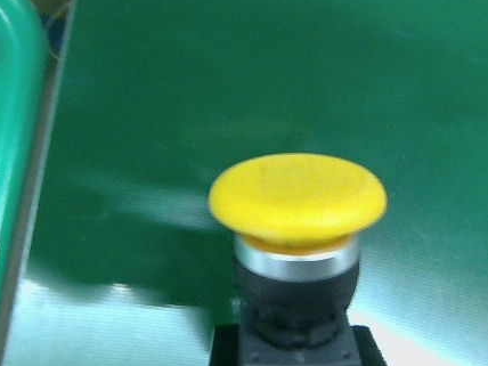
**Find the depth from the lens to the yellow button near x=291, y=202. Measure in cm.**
11.8 cm.

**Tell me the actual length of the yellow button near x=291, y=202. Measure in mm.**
41 mm.

